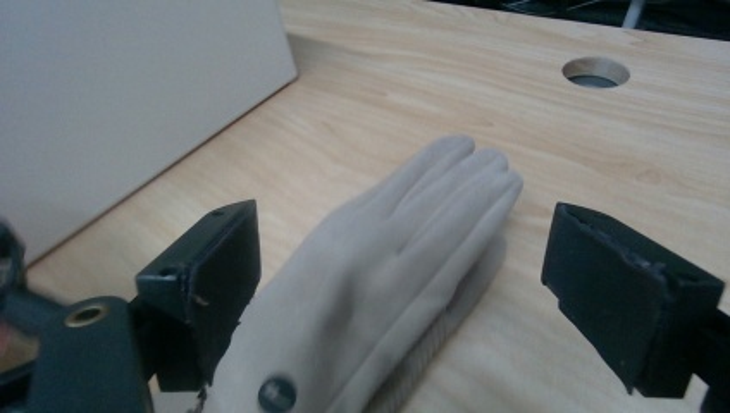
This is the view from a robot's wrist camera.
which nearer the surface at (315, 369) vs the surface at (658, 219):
The surface at (315, 369)
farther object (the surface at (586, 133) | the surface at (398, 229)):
The surface at (586, 133)
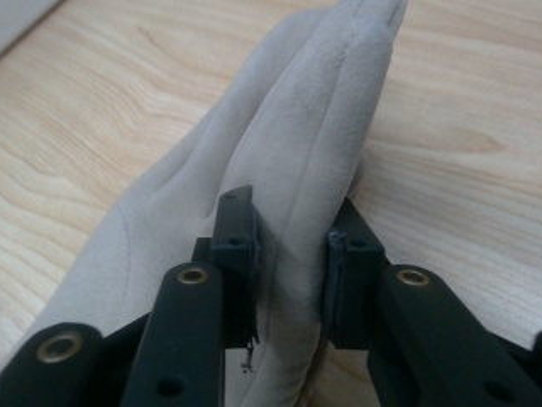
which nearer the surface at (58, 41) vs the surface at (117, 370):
The surface at (117, 370)
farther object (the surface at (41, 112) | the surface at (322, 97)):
The surface at (41, 112)
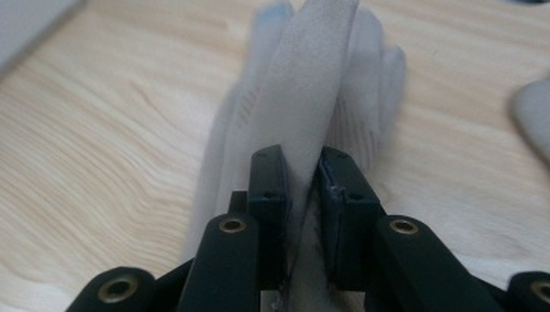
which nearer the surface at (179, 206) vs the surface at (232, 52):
The surface at (179, 206)
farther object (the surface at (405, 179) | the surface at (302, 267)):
The surface at (405, 179)
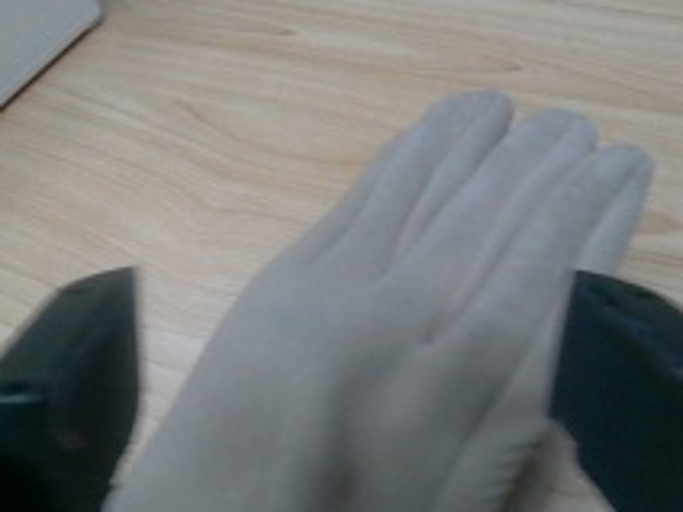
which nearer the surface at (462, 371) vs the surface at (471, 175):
The surface at (462, 371)
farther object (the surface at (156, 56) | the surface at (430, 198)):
The surface at (156, 56)
